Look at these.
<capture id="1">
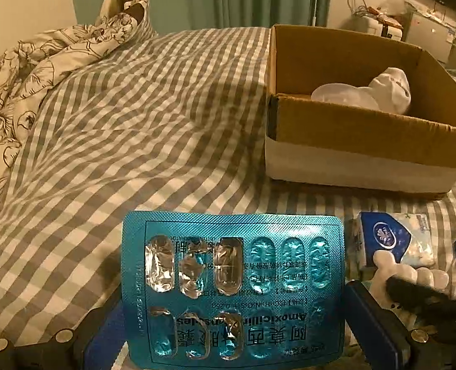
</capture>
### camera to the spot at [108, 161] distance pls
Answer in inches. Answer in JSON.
{"estimate_in": 7.8}

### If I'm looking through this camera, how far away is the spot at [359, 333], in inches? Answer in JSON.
{"estimate_in": 3.1}

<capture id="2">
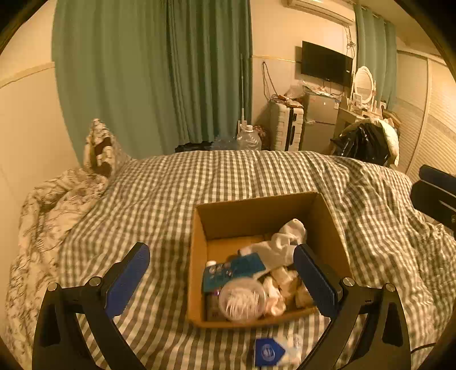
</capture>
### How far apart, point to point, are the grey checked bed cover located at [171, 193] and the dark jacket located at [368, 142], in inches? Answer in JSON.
{"estimate_in": 53.6}

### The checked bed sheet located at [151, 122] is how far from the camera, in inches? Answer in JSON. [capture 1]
{"estimate_in": 11.6}

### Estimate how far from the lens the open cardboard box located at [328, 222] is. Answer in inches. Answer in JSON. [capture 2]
{"estimate_in": 9.6}

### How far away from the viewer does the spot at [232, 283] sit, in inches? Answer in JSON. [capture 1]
{"estimate_in": 3.6}

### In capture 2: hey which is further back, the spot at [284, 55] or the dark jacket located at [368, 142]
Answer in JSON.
{"estimate": "spot at [284, 55]"}

